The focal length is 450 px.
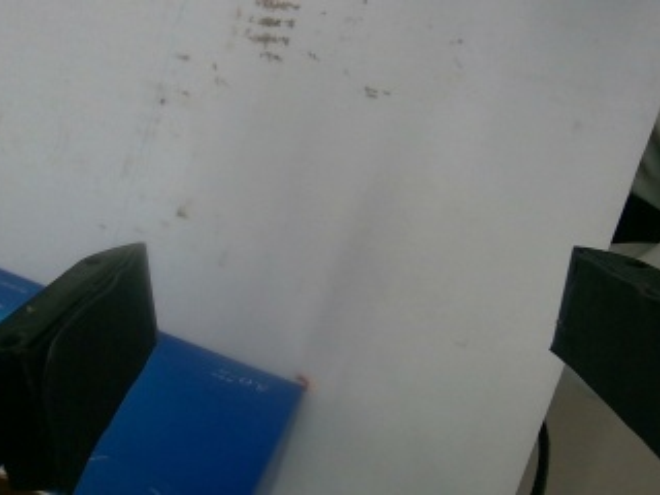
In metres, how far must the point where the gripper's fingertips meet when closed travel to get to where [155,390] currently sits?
0.158

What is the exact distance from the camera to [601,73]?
0.267 m

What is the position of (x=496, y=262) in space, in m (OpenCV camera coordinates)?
(0.099, 0.009, 0.274)

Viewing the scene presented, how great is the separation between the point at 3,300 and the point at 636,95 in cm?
38.5

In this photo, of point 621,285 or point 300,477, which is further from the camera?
point 300,477

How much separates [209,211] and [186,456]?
0.155 meters

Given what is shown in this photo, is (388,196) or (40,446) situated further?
(388,196)

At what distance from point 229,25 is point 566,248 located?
25.0 cm

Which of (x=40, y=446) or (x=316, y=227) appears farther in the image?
(x=316, y=227)

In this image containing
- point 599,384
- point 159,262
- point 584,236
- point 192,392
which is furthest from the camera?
point 159,262

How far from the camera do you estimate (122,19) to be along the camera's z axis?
0.959 ft

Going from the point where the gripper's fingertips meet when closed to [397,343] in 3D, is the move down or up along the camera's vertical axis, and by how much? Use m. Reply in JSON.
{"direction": "down", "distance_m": 0.052}

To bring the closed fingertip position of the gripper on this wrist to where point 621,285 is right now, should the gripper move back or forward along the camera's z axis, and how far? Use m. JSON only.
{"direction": "back", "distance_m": 0.036}

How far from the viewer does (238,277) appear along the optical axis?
0.288 meters

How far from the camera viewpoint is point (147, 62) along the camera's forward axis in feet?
0.955

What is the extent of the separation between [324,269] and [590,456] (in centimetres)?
77.4

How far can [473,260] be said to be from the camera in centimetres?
27.5

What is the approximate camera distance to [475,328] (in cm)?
27.6

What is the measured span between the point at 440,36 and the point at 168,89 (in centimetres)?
17.6

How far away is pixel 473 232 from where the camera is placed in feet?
0.902

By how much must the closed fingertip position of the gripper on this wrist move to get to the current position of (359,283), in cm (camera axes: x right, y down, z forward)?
(1.4, 1.5, 16.8)

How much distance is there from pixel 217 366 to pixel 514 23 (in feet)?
0.894

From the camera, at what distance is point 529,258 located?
10.73 inches

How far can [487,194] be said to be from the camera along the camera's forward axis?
27.4 centimetres

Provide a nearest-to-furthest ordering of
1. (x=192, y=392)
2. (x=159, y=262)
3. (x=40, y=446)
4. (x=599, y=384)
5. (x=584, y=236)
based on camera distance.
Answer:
(x=40, y=446)
(x=599, y=384)
(x=192, y=392)
(x=584, y=236)
(x=159, y=262)

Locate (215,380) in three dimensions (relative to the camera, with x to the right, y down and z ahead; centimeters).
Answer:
(-6.6, 7.6, 25.3)

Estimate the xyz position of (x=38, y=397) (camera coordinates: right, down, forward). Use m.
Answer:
(-0.040, 0.021, 0.059)
